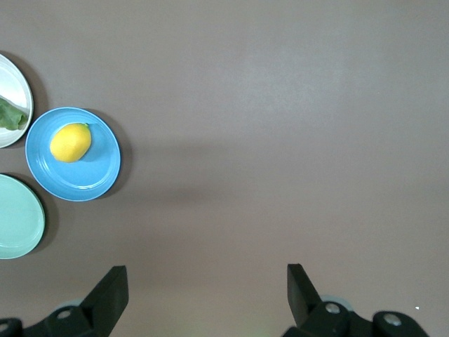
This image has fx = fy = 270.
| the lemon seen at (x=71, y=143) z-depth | 52.0 centimeters |
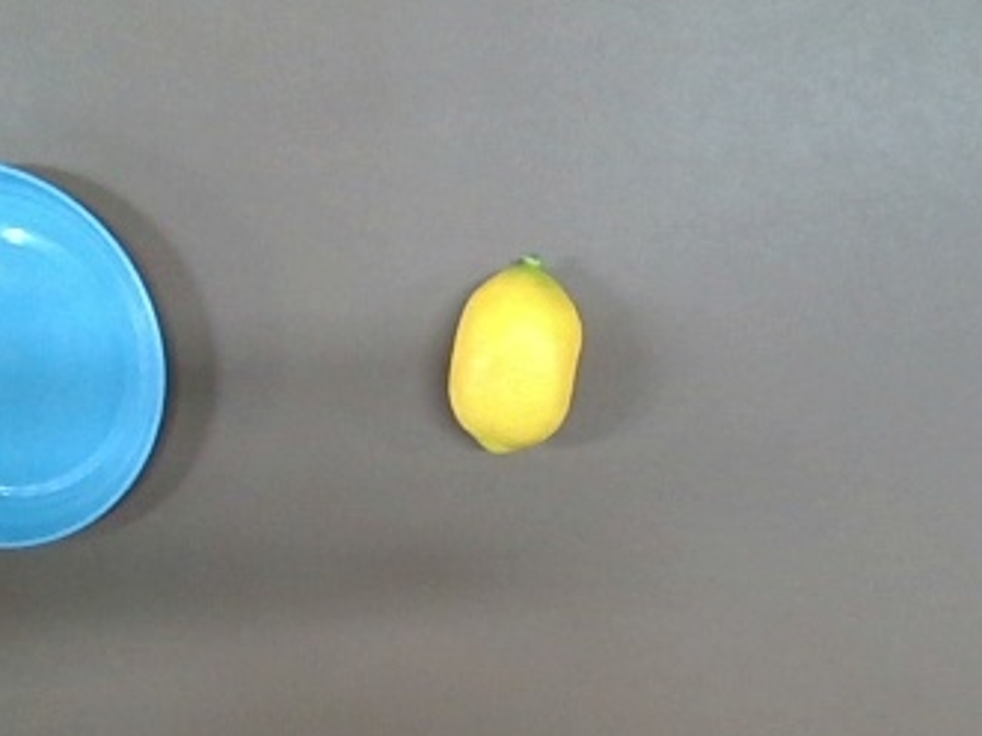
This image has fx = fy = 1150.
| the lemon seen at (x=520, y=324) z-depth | 51.9 centimeters |
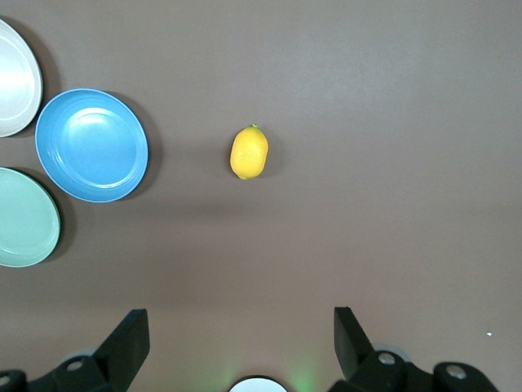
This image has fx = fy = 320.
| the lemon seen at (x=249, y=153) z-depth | 50.7 centimeters |
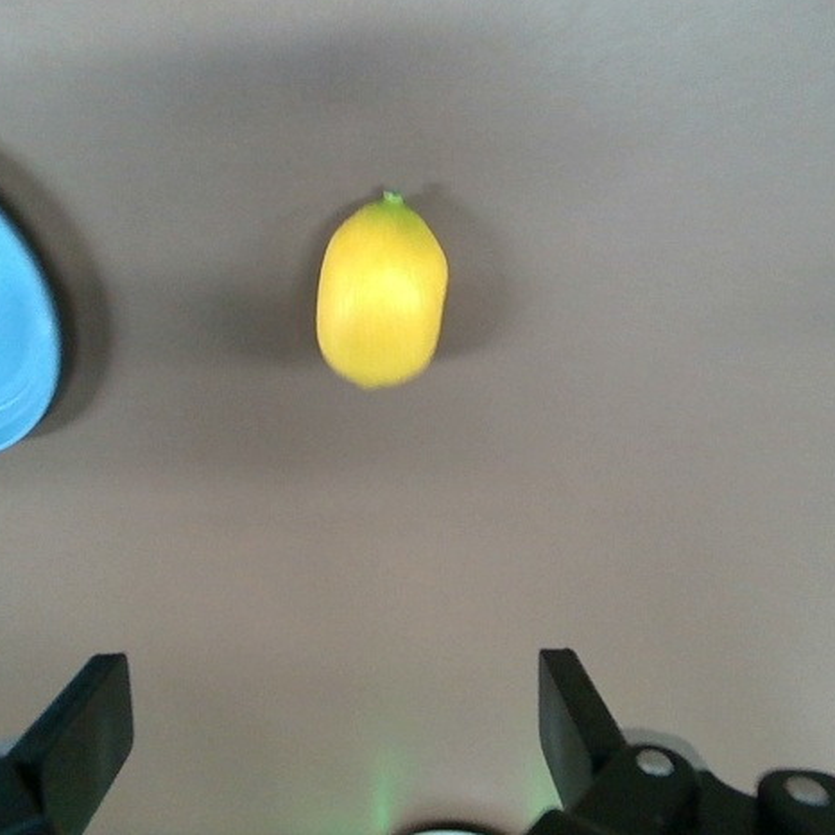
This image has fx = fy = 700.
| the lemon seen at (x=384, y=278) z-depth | 30.2 centimeters |
